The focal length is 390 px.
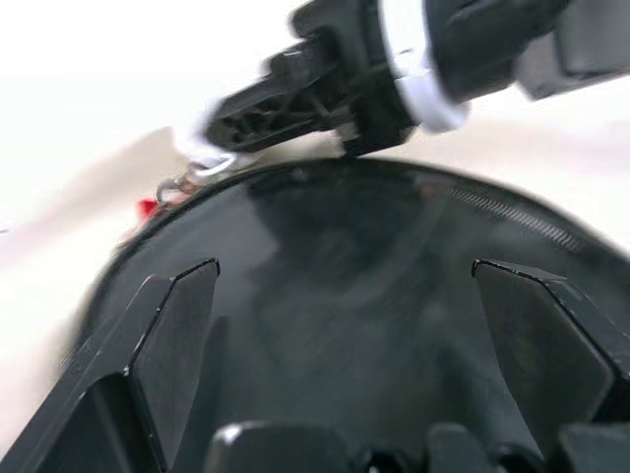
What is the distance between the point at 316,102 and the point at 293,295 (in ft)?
0.267

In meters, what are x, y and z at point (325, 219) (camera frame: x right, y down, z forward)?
(0.005, -0.009, 0.179)

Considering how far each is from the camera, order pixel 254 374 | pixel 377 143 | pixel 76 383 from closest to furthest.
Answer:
pixel 76 383, pixel 254 374, pixel 377 143

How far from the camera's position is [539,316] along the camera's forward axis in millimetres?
76

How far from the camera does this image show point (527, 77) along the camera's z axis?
14.8 centimetres

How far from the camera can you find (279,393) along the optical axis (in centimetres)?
11.3

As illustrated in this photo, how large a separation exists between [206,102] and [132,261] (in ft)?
0.263

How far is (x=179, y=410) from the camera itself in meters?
0.073

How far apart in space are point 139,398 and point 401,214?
0.146m

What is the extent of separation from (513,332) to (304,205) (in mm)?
116

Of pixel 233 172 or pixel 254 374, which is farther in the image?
pixel 233 172

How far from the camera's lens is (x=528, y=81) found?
149 millimetres

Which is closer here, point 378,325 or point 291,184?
point 378,325

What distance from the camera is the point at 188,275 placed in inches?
3.24

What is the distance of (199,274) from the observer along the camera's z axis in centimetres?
8.9

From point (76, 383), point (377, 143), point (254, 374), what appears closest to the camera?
point (76, 383)

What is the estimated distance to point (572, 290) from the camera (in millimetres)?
76

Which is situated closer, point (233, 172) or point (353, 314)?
point (353, 314)

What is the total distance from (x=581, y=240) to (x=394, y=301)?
9.3 centimetres

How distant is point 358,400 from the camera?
112 mm

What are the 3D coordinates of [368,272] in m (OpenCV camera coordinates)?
(0.022, 0.014, 0.157)

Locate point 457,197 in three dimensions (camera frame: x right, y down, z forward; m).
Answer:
(0.071, -0.020, 0.192)

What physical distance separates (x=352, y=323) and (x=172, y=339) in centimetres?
7.6
